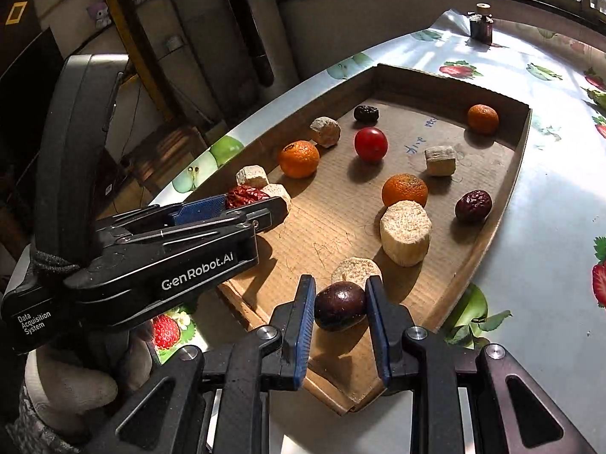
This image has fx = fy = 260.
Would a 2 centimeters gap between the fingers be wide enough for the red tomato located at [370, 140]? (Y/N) N
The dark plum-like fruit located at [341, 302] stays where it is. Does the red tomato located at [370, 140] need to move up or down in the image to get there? down
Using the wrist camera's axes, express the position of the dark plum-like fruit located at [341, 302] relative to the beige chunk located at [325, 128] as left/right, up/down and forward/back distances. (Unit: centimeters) 1.3 right / 12.0 down / 13.3 back
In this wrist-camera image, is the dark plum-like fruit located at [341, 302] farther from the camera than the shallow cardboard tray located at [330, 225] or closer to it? closer
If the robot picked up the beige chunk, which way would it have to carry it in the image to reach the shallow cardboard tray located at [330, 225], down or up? down
